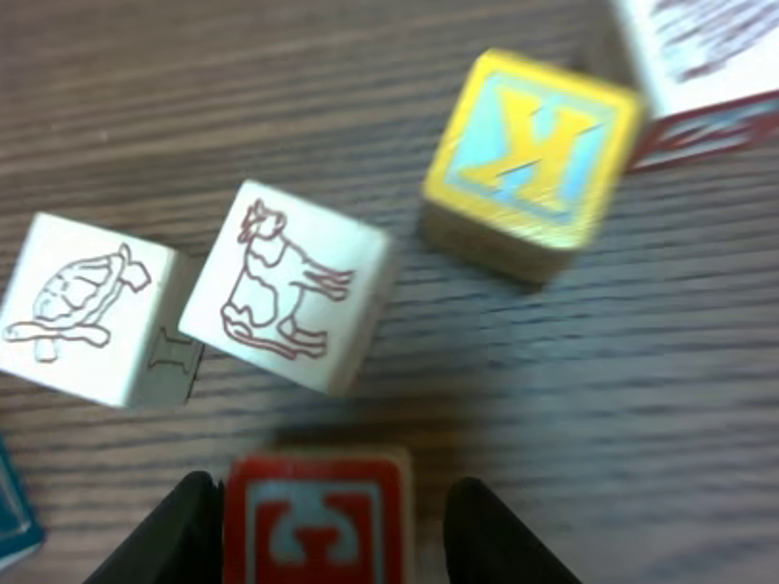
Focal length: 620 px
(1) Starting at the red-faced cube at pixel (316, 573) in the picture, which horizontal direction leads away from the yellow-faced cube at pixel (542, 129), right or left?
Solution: Left
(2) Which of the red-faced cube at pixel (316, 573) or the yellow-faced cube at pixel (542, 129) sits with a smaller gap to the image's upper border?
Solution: The yellow-faced cube
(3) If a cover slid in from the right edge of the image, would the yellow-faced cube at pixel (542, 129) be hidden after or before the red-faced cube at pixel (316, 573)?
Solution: Before
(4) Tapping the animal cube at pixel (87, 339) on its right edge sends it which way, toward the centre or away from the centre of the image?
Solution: Away from the centre
